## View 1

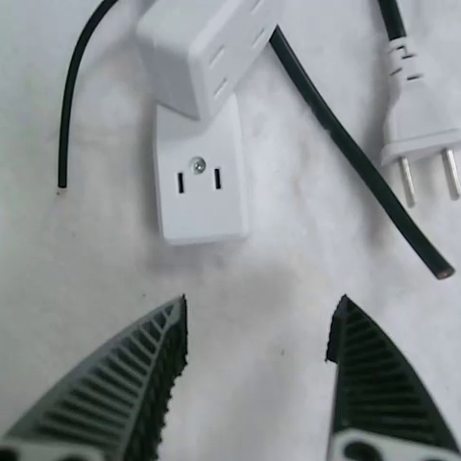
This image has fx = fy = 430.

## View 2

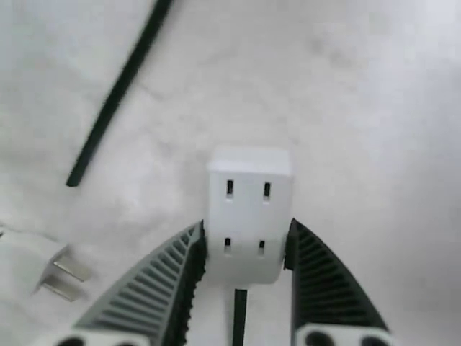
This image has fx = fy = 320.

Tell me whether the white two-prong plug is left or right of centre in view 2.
left
